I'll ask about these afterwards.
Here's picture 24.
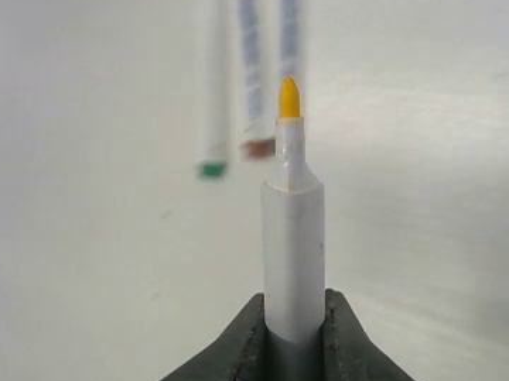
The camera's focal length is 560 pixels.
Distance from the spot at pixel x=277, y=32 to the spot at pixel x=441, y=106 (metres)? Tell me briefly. Around 0.079 metres.
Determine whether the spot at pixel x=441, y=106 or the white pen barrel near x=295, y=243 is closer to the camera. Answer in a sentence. That's the white pen barrel near x=295, y=243.
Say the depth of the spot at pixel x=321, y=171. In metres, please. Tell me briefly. 0.238 metres from the camera.
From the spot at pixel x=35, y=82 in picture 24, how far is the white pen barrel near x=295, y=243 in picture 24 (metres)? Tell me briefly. About 0.279 metres apart.
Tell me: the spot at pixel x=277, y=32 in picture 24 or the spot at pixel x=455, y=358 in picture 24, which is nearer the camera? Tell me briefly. The spot at pixel x=455, y=358 in picture 24, it seems.
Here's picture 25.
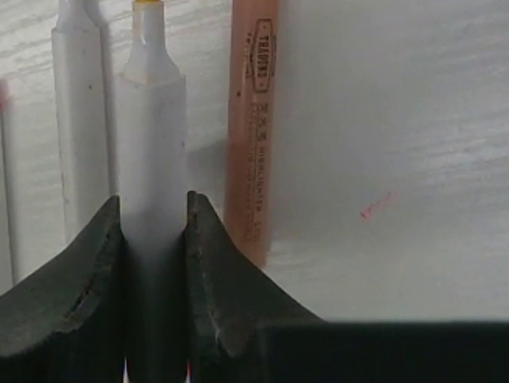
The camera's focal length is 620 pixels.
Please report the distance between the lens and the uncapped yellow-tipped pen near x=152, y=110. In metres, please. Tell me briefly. 0.108 metres or so.
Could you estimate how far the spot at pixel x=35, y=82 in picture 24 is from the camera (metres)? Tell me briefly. Estimated at 0.342 metres.
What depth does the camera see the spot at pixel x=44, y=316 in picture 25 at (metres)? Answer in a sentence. The spot at pixel x=44, y=316 in picture 25 sits about 0.077 metres away.
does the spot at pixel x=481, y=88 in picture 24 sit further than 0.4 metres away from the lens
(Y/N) N
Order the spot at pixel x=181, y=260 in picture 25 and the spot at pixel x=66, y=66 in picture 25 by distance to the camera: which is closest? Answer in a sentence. The spot at pixel x=181, y=260 in picture 25 is closer.
